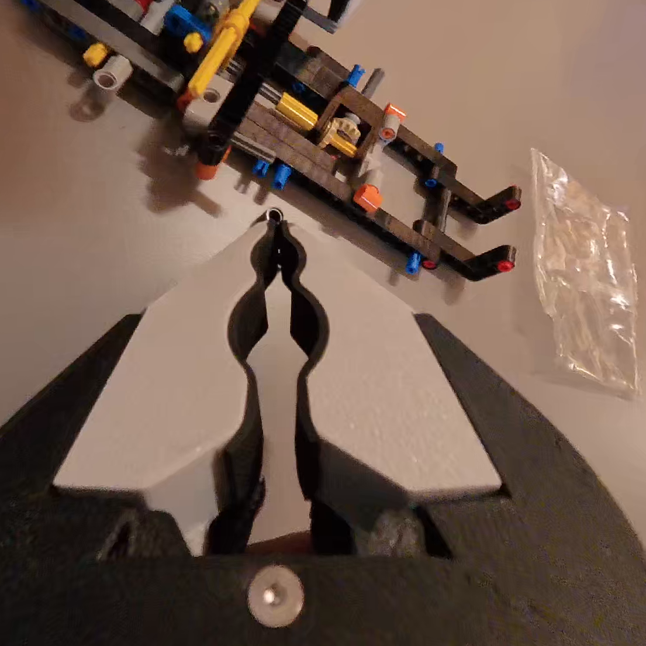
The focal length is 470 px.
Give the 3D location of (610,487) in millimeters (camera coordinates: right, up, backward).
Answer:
(131, -73, -242)

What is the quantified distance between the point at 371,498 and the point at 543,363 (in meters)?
0.190

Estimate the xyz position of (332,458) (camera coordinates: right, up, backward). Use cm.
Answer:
(0.1, -1.9, -7.3)

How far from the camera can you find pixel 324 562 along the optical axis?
5.6 centimetres

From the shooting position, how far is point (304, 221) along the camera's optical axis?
0.180 metres

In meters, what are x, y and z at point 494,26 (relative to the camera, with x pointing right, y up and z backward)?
(0.101, 0.178, -0.271)

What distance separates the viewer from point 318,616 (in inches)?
2.05

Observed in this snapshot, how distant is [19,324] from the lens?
0.125m

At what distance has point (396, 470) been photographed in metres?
0.070

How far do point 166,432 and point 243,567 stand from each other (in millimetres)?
25

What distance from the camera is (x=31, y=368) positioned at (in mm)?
125

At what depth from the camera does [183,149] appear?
6.23 inches

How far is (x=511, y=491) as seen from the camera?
2.74 inches

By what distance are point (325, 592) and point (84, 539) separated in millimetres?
30

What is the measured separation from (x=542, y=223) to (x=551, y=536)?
217 millimetres

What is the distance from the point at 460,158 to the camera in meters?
0.234
